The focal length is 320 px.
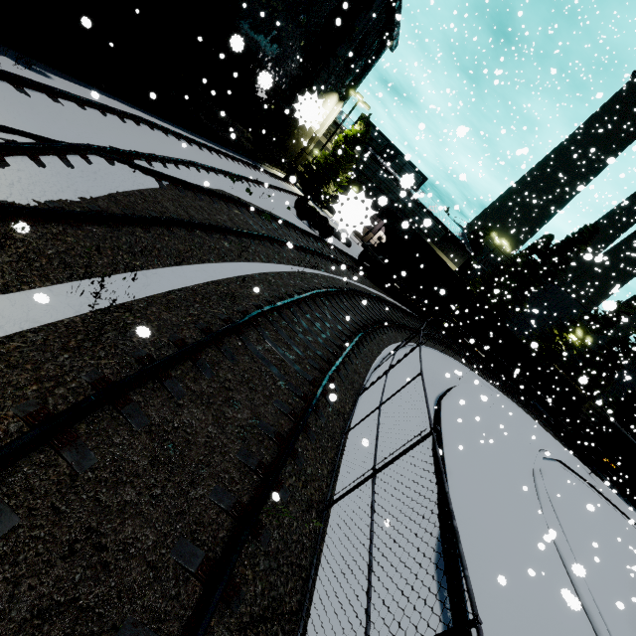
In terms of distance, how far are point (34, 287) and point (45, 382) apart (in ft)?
5.01

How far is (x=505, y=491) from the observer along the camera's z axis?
33.8ft

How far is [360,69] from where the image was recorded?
30.1 m

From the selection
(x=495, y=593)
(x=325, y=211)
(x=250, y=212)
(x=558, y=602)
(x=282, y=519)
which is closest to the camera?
(x=282, y=519)

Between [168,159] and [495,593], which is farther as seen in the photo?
[168,159]

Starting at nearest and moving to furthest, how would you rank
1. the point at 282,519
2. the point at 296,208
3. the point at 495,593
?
1. the point at 282,519
2. the point at 495,593
3. the point at 296,208

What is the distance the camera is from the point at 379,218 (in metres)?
36.8

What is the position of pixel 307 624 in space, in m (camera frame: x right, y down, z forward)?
(-0.11, 3.29, 3.41)

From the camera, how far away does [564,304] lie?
43.4 m

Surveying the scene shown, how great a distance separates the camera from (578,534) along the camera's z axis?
13.8 meters

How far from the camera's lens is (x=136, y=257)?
582 centimetres

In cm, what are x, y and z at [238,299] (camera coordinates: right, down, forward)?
(-181, -42, 720)

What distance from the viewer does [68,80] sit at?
992 centimetres

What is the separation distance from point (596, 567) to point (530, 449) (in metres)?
6.69

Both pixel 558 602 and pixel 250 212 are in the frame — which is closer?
pixel 558 602

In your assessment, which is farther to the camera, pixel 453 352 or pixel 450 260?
pixel 450 260

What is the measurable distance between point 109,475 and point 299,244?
12.0 metres

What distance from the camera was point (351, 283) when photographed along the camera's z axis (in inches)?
688

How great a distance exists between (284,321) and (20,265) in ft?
16.5

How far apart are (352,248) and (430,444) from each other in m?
21.5

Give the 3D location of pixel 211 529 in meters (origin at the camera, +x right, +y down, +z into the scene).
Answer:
(-1.11, 2.19, 3.30)

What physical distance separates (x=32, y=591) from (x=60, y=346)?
234 cm

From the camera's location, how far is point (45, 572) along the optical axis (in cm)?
231
